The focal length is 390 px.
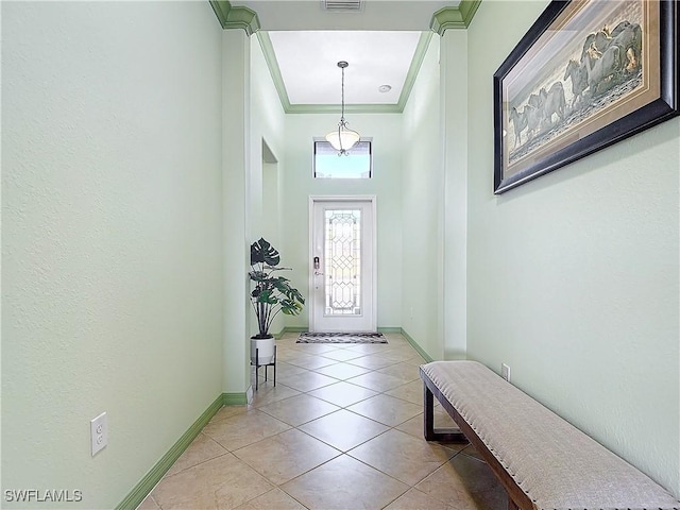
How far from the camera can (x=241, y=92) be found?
278 cm

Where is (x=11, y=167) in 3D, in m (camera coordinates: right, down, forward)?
(-0.84, -0.22, 0.99)

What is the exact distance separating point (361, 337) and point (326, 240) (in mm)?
1462

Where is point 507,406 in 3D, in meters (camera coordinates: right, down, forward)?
(0.66, 0.60, 1.54)

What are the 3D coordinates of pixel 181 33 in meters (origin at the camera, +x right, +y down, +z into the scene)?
(-0.84, -1.17, 2.05)

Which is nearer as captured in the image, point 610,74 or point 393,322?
point 610,74

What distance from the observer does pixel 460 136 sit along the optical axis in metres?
2.72

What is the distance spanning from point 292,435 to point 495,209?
1.77 meters

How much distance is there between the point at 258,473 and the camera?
1.87 m

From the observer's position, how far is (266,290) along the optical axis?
3.23 metres

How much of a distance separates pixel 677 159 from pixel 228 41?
2.74 m

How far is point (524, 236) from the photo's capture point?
1857 millimetres

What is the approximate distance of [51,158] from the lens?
112cm

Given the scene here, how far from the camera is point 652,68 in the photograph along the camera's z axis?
1052mm

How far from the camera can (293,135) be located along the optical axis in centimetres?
558

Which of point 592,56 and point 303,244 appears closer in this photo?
point 592,56

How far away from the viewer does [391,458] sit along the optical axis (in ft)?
6.59

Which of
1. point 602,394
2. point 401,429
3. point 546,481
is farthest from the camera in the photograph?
point 401,429

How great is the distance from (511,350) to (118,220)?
6.24 feet

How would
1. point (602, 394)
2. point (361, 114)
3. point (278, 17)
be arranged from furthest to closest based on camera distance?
point (361, 114) > point (278, 17) > point (602, 394)

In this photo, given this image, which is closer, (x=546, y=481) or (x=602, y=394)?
(x=546, y=481)

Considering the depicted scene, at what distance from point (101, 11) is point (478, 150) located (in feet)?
6.85

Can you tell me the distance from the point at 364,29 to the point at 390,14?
26 cm
